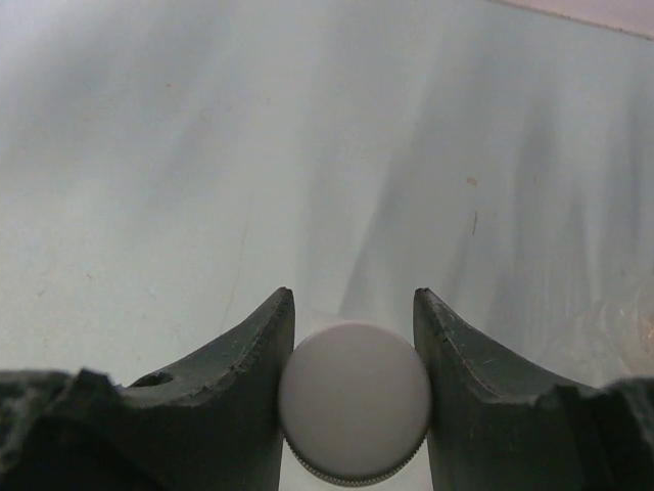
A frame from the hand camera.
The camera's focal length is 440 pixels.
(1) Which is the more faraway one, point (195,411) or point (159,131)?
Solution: point (159,131)
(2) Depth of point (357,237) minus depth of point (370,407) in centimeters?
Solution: 28.6 cm
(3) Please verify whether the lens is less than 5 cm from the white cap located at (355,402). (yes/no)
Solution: no
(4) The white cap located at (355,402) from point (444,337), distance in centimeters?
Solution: 2.7 cm
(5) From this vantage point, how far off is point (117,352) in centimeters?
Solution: 34.8 cm
